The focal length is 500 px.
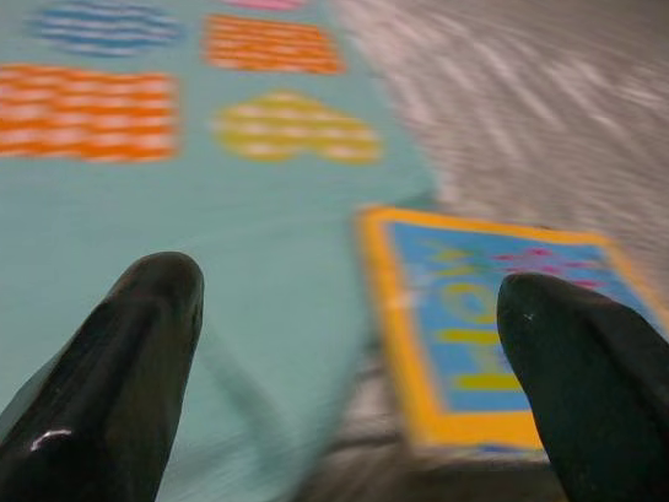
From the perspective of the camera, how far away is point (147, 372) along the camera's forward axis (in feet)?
0.224

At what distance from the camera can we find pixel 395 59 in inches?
21.62

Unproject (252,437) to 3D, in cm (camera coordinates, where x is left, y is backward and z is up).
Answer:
(3.0, -18.3, -6.9)

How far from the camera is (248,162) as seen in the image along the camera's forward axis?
1.101 feet

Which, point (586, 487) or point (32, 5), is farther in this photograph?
point (32, 5)

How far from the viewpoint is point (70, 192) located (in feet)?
0.919

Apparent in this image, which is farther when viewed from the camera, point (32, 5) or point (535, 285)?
point (32, 5)

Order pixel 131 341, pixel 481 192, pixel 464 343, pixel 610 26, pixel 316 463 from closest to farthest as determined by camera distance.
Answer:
pixel 131 341 < pixel 316 463 < pixel 464 343 < pixel 481 192 < pixel 610 26

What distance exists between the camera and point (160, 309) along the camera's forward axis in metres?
0.076

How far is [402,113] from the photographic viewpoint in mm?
451

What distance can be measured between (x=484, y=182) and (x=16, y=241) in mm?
314

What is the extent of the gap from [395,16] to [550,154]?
0.338 metres

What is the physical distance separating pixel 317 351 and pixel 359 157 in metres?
0.191

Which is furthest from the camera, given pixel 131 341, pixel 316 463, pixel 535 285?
pixel 316 463

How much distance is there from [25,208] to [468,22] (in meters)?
0.661

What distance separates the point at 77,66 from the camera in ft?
1.288

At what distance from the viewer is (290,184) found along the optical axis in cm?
32.4

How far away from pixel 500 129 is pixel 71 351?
0.463 m

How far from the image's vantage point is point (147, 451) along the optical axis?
70 millimetres

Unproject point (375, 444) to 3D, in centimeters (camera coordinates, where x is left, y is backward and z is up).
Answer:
(-1.6, -19.9, -7.8)

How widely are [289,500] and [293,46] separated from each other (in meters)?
0.456

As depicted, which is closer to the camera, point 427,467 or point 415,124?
point 427,467

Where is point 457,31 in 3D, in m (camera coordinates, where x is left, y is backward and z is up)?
(-0.166, -0.680, 0.298)
